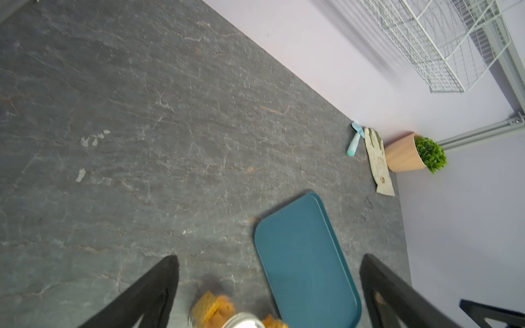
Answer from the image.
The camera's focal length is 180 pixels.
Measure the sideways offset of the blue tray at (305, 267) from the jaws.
Should be 89 millimeters to the right.
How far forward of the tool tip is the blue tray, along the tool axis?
199 millimeters or so.
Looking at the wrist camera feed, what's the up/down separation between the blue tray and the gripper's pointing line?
Offset is 285 millimeters down.
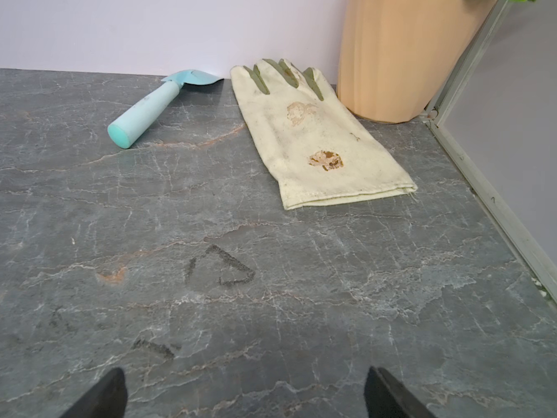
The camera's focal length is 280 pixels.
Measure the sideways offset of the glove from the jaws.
Should be 81 millimeters to the right.
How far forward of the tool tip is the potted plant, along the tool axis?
241 millimeters or so.
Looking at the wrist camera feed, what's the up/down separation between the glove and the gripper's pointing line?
Offset is 16 millimeters up.
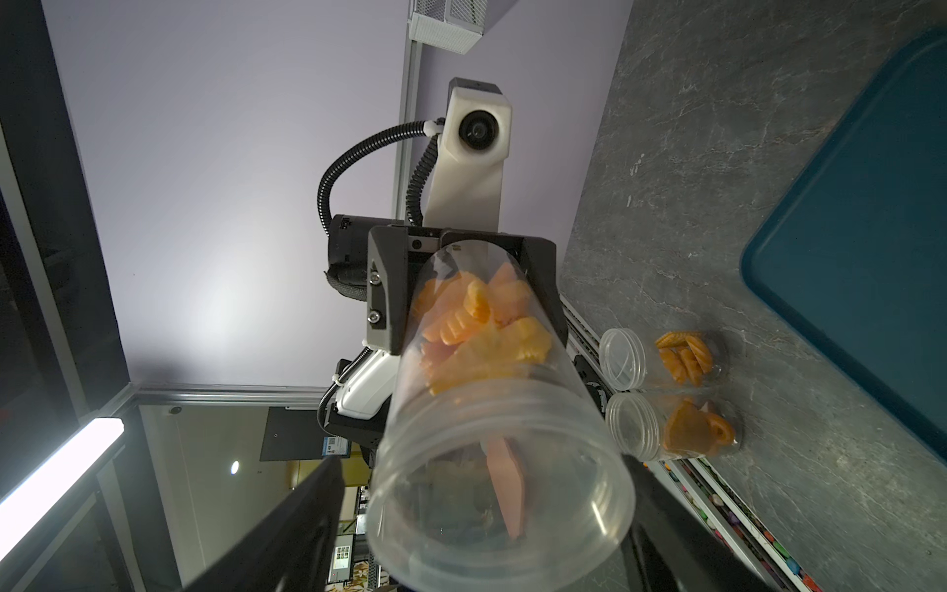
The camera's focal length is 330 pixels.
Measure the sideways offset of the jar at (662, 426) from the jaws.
Should be 190 millimeters to the right.
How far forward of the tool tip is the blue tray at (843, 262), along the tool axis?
200 millimeters or so.
